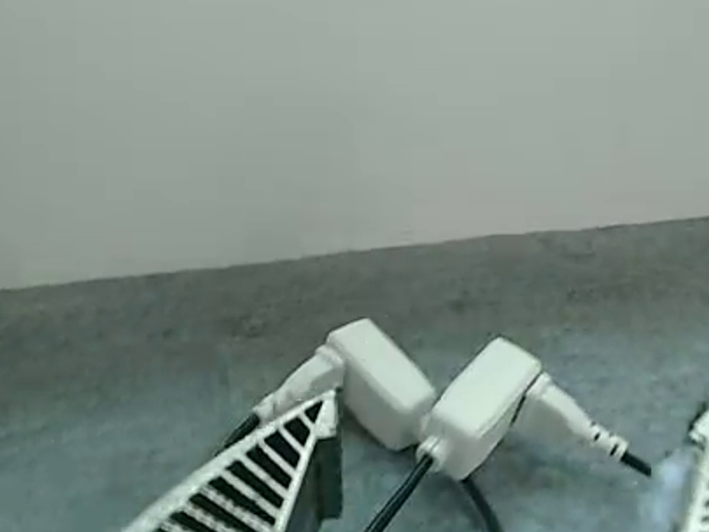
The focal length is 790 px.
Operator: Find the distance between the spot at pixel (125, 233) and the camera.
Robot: about 40.6 cm
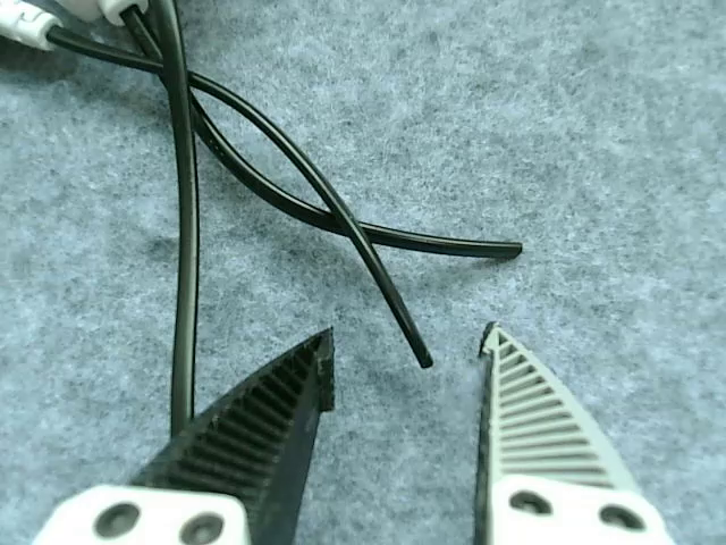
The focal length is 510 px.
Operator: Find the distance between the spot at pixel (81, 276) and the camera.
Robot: about 13.1 cm
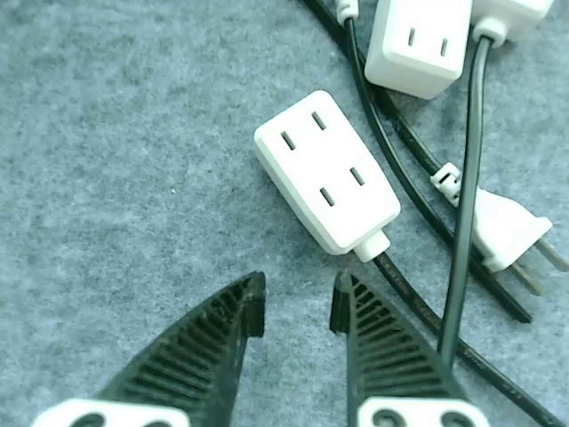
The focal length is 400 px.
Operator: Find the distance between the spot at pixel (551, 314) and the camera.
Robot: about 14.1 cm
